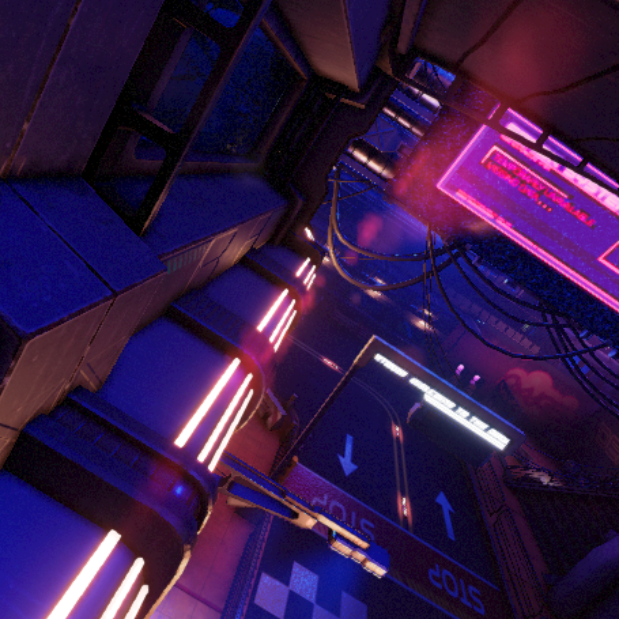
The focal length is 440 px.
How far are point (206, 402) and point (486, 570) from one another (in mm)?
21555

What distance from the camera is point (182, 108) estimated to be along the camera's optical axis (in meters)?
3.09

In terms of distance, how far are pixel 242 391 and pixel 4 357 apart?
1.83m

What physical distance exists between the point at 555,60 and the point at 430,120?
27.8 ft

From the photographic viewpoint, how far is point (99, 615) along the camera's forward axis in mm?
1591

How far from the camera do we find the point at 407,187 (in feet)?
38.2

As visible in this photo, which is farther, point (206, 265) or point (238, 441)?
point (238, 441)

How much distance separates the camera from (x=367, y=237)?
34850 millimetres

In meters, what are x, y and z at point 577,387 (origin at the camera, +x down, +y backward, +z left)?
(6.40, -35.96, -22.51)

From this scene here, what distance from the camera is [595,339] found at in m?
34.4

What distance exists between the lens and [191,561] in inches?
491

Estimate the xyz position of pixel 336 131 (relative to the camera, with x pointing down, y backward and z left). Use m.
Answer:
(-2.55, -5.99, -0.40)

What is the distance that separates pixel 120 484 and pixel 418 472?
23.4 metres

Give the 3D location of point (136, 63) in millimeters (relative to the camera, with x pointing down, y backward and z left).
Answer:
(-1149, -1975, 800)

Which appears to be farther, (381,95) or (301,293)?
(381,95)

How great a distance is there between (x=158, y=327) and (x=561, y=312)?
12.9m

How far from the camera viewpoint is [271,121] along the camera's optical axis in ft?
16.8

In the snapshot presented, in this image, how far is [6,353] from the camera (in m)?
1.29

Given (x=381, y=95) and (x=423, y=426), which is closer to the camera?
(x=381, y=95)

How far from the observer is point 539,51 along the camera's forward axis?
338cm

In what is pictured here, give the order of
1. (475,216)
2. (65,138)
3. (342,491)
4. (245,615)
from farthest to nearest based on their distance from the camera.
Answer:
(342,491), (245,615), (475,216), (65,138)

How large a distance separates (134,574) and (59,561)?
269 millimetres

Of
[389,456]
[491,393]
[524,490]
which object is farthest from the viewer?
[491,393]
